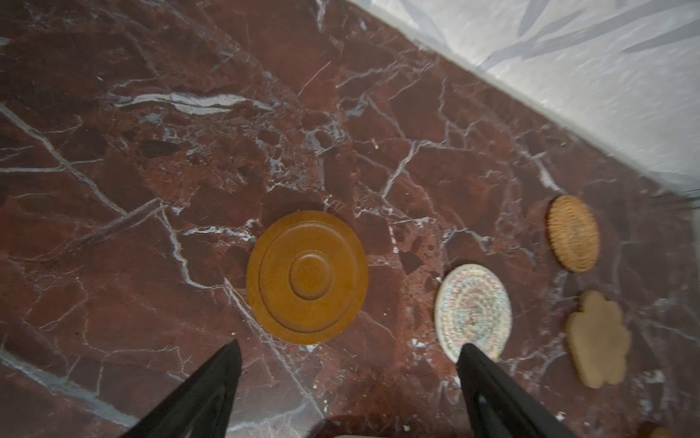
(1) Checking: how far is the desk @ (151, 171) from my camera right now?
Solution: 202 mm.
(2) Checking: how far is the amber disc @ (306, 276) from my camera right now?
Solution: 222 mm.
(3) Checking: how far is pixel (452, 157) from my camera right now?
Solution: 312 mm.
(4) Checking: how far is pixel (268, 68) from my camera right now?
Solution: 249 mm.
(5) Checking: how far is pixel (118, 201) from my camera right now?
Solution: 191 mm.
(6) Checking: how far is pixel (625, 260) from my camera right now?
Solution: 402 mm.
